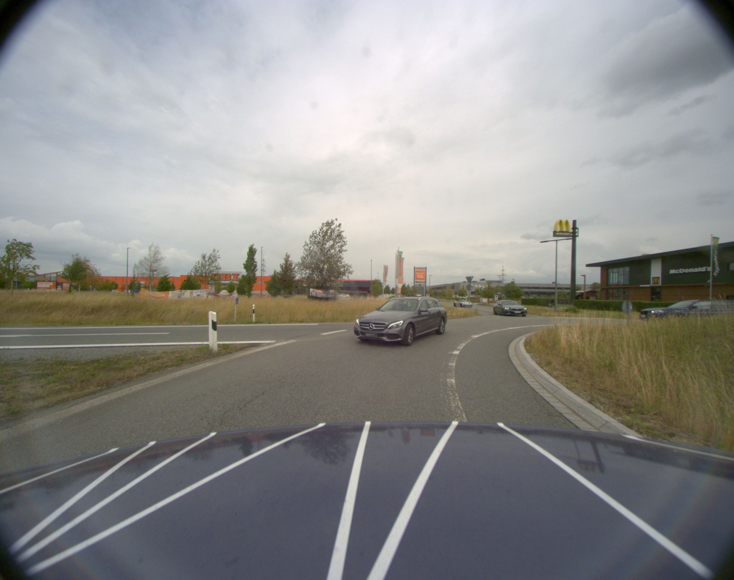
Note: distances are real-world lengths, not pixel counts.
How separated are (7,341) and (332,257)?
24163 mm

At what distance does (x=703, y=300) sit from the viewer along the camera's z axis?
37.7 m

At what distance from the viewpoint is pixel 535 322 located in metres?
16.5

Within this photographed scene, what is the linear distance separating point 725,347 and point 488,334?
20.1ft

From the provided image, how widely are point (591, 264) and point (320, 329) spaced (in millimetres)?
69067

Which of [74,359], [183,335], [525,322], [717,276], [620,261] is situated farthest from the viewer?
[620,261]

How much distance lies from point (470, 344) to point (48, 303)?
27554 millimetres

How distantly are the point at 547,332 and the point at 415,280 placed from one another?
39270mm

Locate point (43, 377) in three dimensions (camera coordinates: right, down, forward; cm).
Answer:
(-670, 174, 531)

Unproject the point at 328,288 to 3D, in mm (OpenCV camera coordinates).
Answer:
(-5000, -614, 32628)

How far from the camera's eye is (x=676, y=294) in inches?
1620

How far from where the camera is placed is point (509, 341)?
29.5ft

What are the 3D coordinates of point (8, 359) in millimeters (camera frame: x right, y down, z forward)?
(-8691, 1602, 6224)

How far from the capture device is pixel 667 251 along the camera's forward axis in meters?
40.9

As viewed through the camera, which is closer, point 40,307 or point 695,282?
point 40,307

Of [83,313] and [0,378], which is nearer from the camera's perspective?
[0,378]

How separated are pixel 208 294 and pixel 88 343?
2316cm

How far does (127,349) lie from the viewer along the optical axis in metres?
7.53

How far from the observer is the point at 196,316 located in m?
17.1

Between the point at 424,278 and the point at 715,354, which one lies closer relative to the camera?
the point at 715,354

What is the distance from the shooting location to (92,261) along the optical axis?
37.2 m

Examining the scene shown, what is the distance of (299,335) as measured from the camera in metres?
10.5

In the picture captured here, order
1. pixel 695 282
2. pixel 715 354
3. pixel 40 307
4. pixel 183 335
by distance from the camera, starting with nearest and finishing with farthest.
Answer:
pixel 715 354
pixel 183 335
pixel 40 307
pixel 695 282
